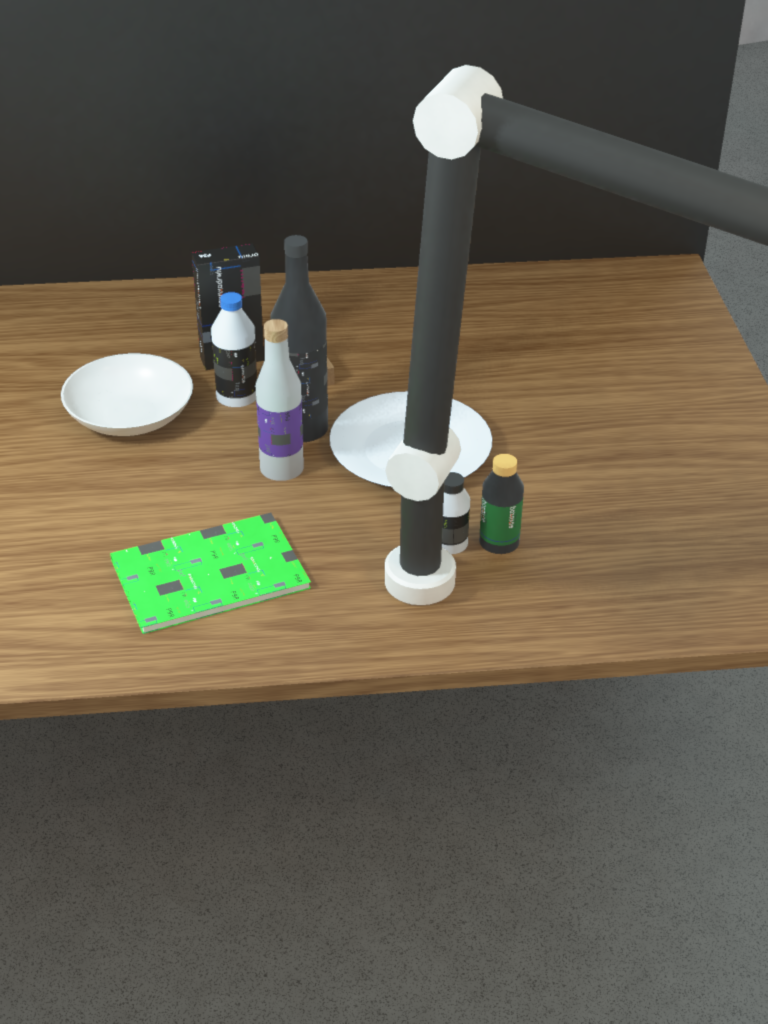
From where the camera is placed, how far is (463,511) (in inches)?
75.83

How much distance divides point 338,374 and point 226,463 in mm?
268

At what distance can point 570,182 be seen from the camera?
246.3cm

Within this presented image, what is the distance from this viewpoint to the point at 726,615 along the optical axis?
1.88 meters

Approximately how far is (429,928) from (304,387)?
0.90 metres

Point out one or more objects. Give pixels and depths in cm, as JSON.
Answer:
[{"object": "box", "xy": [220, 281], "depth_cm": 220.1}, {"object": "book", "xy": [208, 572], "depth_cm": 191.6}]

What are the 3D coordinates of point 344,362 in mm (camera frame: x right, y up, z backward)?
(-60, 227, -2308)

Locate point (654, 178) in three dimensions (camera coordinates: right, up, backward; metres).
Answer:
(0.256, 0.315, -1.436)

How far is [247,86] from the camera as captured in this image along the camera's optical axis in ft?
7.56

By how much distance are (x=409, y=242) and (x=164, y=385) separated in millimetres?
524

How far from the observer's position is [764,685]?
2.82 meters

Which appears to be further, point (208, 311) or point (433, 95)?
point (208, 311)

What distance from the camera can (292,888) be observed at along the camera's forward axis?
2456 mm

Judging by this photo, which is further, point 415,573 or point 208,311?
point 208,311

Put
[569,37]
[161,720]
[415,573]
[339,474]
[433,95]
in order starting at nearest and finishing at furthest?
[433,95]
[415,573]
[339,474]
[569,37]
[161,720]

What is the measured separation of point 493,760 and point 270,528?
872 mm

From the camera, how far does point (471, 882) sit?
2.47 m

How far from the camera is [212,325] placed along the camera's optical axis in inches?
88.29
